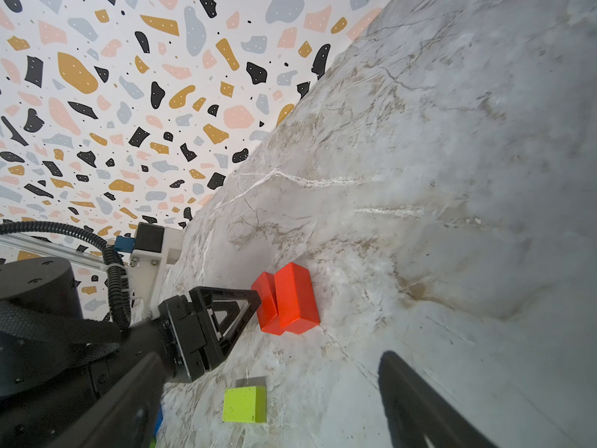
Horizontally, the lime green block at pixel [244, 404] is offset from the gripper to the left.
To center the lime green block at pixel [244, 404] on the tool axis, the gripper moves 1.1 in left and 7.7 in down.
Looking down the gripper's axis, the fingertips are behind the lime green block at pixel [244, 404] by 3.8 in.
